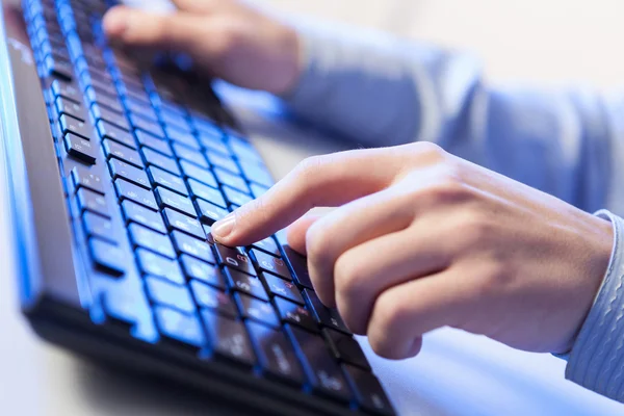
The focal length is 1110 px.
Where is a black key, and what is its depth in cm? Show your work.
Location: (319, 364)
Opposite edges: (289, 326), (347, 401)
Apparent span = sqrt((347 - 289)^2 + (401 - 326)^2) = 95 px
Actual span ≈ 3.4 cm
Distance from the camera = focal length * actual span / apparent span = 1110 * 3.4 / 95 = 39.7 cm
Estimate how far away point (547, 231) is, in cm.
45.2
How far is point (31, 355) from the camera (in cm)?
37.8
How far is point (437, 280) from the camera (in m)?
0.419
